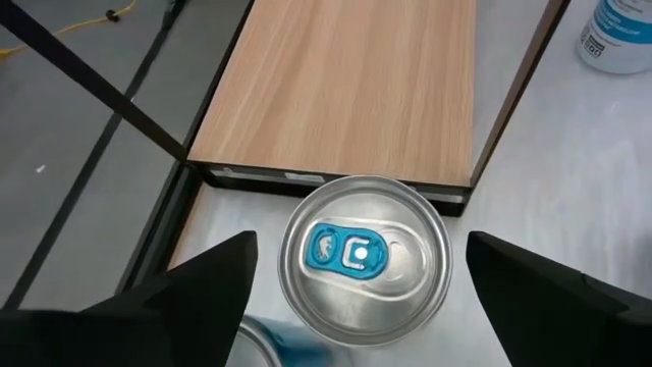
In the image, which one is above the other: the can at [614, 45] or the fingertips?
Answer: the can at [614, 45]
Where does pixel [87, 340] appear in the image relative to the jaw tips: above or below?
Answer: below
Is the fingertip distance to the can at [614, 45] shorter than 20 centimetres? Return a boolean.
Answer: false
